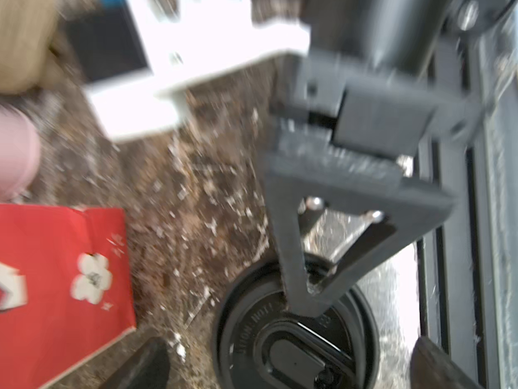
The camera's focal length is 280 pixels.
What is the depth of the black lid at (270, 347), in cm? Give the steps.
Actual size ≈ 8.7 cm
Edge pixels: (213, 329), (375, 380)
Size in the image = √((375 - 213)² + (380 - 329)²) = 170 px
Depth = focal length · actual size / size in the image = 280 · 8.7 / 170 = 14.3 cm
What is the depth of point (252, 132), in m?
0.266
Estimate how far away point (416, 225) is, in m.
0.096
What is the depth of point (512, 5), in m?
0.239
